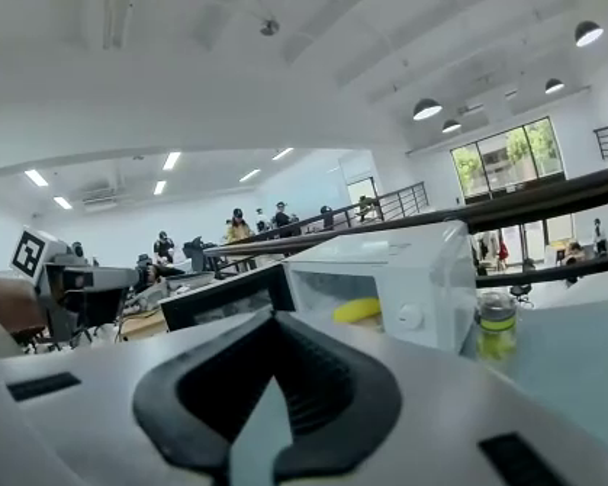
[request] Estimate the true distance between the spot at pixel (409, 44) and the spot at pixel (267, 83).
[reply] The distance separating the spot at pixel (409, 44) and the spot at pixel (267, 83) is roughly 2.67 m.
[request] The spot at pixel (90, 192) is how far from the camera?
[reply] The distance between the lens and the spot at pixel (90, 192) is 4.21 m.
[request] Quick one: depth of the spot at pixel (267, 83)?
[reply] Looking through the camera, the spot at pixel (267, 83) is about 2.65 m away.
